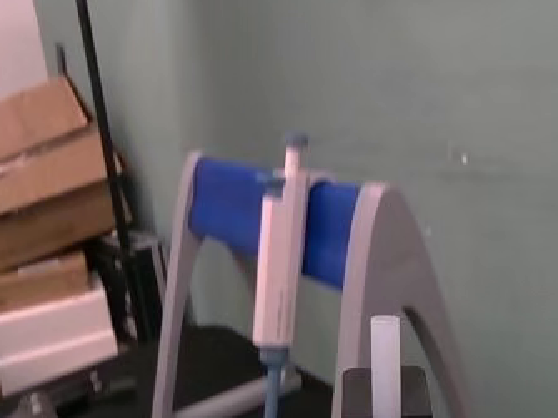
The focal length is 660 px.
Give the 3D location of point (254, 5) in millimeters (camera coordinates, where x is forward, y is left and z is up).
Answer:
(1171, 45, 368)

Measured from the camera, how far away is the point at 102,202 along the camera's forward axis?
1.891m

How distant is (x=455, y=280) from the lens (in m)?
0.901

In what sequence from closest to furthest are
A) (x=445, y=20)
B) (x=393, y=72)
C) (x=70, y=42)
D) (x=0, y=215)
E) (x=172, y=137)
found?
1. (x=445, y=20)
2. (x=393, y=72)
3. (x=172, y=137)
4. (x=0, y=215)
5. (x=70, y=42)

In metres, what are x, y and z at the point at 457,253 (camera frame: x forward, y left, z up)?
(0.889, -0.245, -0.061)

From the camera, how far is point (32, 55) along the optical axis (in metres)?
2.551

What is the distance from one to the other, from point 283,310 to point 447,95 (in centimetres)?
47.9

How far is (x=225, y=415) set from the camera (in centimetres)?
69.3

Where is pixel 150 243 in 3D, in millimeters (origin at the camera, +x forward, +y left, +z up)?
(1757, 328, -87)

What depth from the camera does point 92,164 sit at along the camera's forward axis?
6.017ft

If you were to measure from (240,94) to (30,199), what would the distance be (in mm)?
774

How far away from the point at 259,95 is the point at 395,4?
16.63 inches

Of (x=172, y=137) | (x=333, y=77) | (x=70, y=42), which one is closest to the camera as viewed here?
(x=333, y=77)

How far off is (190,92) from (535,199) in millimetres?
924

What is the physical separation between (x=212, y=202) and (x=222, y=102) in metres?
0.790

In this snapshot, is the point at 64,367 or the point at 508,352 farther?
the point at 64,367

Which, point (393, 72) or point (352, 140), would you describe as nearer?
point (393, 72)

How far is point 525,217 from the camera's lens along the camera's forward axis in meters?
0.771

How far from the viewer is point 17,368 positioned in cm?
174.5

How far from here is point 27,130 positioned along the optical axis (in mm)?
1809

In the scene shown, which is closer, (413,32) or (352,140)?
(413,32)

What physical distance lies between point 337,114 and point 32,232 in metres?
1.115

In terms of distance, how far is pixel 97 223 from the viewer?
1.907m
